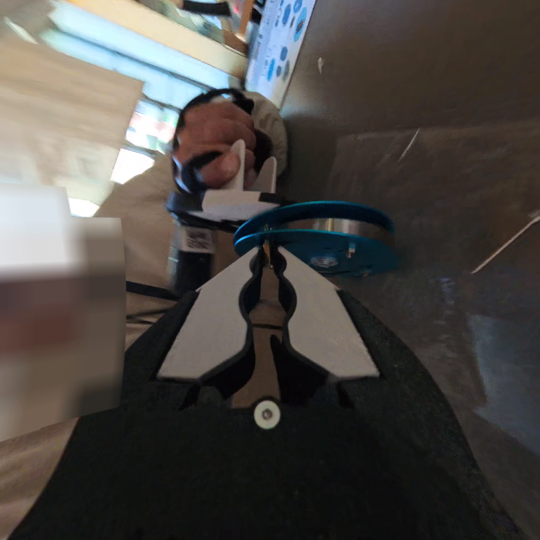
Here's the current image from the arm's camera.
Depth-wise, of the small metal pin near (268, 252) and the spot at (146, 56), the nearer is the small metal pin near (268, 252).
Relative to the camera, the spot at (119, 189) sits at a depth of 38.4 centimetres.
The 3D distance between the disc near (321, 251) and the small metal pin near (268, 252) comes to 3.5 centimetres.
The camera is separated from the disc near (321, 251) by 14.5 centimetres.
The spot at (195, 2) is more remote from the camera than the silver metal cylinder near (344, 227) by 104.2 centimetres.
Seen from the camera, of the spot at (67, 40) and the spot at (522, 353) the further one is the spot at (67, 40).
